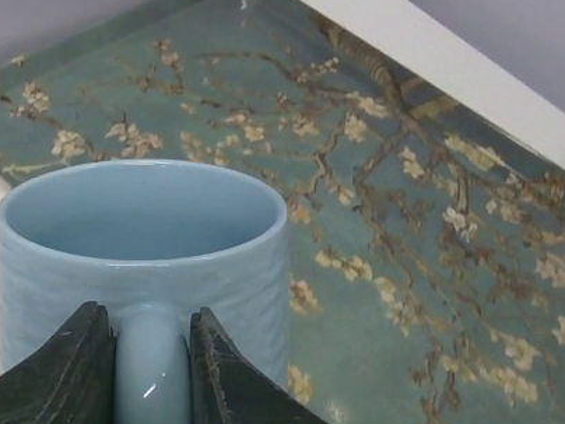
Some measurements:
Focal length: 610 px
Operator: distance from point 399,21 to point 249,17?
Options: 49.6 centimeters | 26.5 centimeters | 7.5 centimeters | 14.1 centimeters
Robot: 14.1 centimeters
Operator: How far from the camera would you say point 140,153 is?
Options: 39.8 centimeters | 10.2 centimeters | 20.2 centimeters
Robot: 39.8 centimeters
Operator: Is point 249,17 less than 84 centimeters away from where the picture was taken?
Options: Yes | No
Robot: Yes
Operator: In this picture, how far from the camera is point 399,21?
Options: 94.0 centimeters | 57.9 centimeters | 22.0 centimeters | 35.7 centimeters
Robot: 57.9 centimeters
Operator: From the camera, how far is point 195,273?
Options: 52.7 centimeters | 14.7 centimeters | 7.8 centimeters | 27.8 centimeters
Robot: 14.7 centimeters
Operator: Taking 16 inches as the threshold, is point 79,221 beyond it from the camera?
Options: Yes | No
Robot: No
